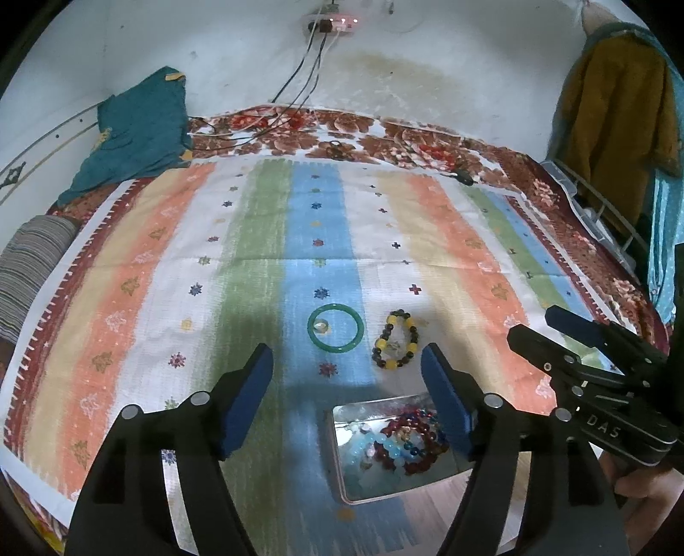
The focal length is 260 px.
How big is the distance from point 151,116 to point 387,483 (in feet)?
3.629

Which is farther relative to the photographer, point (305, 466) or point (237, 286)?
point (237, 286)

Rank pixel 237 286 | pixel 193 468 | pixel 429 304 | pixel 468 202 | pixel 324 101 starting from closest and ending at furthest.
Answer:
pixel 193 468 → pixel 237 286 → pixel 429 304 → pixel 468 202 → pixel 324 101

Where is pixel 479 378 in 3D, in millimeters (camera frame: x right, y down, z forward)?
(183, 133, 312)

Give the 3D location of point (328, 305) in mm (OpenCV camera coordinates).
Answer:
(-26, 31, 363)

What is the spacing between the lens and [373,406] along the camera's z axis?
8.98 inches

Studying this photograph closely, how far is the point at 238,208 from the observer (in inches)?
18.96

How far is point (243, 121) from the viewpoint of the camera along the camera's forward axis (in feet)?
2.486

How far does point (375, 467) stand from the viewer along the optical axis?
22.2 centimetres

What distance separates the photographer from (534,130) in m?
0.874

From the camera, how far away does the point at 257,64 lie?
0.660m

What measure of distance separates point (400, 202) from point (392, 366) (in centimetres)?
40.4

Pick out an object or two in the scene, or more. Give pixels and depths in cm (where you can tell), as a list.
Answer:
- striped roll (30, 261)
- floral bedspread (384, 132): 82.6 cm
- shiny metal tin (342, 478)
- teal garment (137, 132)
- wall socket (329, 23)
- yellow-and-dark bead bracelet (395, 345)

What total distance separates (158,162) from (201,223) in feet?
1.214

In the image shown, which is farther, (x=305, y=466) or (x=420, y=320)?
(x=420, y=320)

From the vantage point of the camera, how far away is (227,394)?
7.8cm

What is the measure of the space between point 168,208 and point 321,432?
0.517 m

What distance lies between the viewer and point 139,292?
31.1cm
